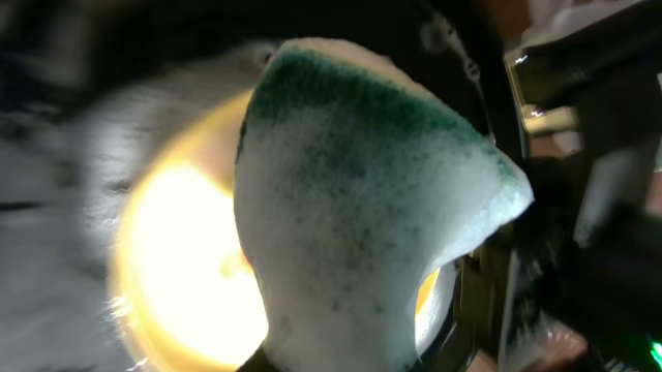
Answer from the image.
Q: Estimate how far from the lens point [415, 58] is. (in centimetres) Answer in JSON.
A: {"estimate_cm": 21.5}
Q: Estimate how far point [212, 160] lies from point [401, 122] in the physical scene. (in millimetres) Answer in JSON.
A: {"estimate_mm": 125}
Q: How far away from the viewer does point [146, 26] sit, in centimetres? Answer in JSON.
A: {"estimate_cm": 14.9}
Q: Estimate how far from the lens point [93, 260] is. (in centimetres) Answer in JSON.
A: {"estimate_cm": 15.7}
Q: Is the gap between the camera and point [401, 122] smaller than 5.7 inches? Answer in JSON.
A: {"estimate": true}
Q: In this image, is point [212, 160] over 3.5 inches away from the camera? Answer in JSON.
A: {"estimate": true}
